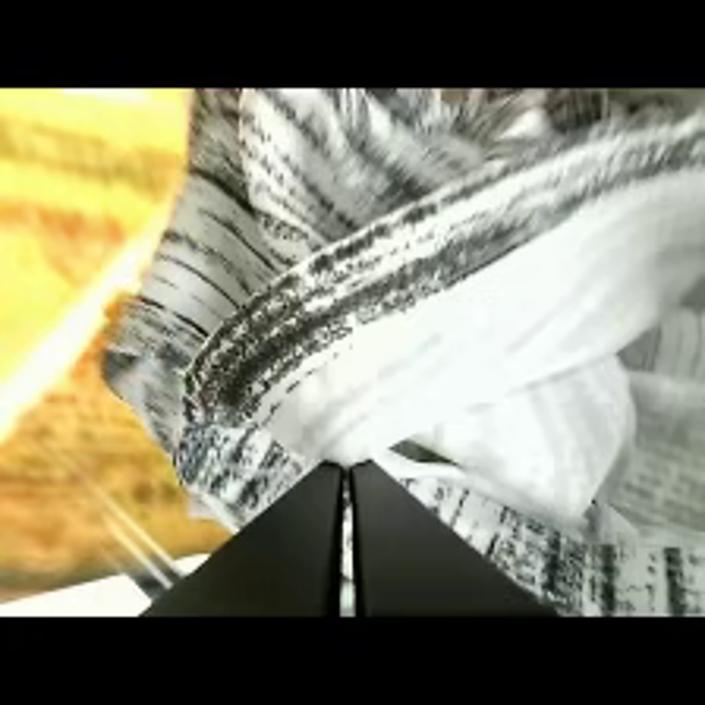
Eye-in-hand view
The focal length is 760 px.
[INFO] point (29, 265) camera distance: 25 centimetres
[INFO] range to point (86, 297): 26 centimetres
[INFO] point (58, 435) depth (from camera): 26 centimetres
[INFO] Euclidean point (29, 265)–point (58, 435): 6 centimetres
